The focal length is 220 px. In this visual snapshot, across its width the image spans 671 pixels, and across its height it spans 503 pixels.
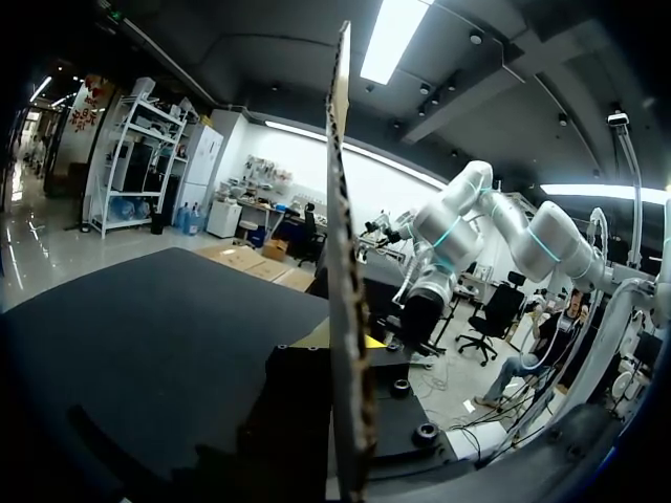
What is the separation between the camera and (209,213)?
373.5 cm

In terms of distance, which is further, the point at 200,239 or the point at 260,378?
the point at 200,239

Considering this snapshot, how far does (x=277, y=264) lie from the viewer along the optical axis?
175.5 centimetres

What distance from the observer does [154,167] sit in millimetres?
2405

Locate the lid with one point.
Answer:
(341, 263)

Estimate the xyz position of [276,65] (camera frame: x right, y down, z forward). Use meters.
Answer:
(-1.118, -3.286, 2.928)

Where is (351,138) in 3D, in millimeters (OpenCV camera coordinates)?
(297, -2250, 4283)

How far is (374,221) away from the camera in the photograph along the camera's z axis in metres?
2.21

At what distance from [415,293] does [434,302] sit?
39 millimetres

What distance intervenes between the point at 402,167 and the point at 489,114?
8.626 ft

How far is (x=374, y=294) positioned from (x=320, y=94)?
172.30 inches

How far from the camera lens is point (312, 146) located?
4757mm

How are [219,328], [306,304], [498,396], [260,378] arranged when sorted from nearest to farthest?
[260,378] → [219,328] → [306,304] → [498,396]

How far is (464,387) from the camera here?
4.952 ft

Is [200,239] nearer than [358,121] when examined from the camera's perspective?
Yes

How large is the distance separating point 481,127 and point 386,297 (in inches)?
139.07

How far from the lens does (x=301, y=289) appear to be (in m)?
1.42

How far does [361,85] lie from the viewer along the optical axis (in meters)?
3.11
